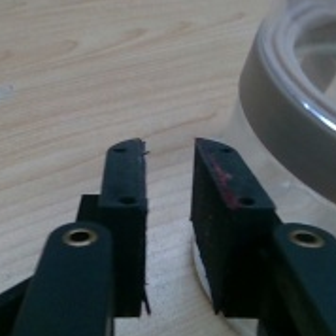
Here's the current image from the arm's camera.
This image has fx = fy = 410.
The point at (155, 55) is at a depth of 26.0 cm.
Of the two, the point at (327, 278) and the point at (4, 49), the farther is the point at (4, 49).
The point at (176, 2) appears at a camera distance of 31.4 cm.
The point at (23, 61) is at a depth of 23.8 cm.
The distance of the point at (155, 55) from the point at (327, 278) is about 21.8 cm.
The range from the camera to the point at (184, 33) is 28.4 cm.
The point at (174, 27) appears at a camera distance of 28.8 cm.
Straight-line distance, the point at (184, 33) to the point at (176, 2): 4.5 cm.
